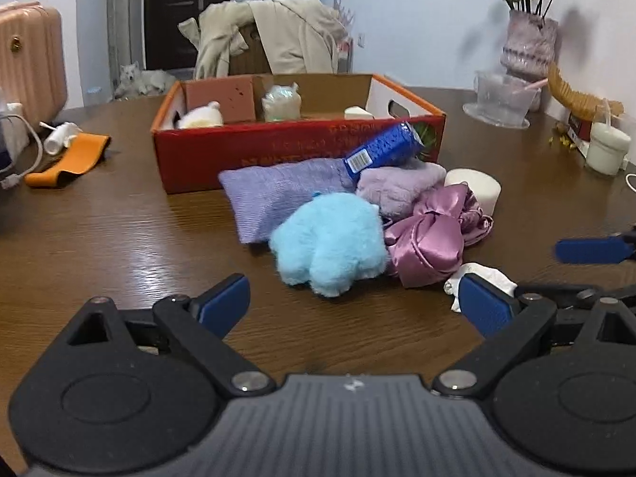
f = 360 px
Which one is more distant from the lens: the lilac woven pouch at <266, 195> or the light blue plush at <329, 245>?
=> The lilac woven pouch sits farther back.
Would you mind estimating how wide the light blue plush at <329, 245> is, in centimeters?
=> About 8.3 centimeters across.
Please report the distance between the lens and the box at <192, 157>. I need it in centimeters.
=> Depth: 32.5 centimeters.
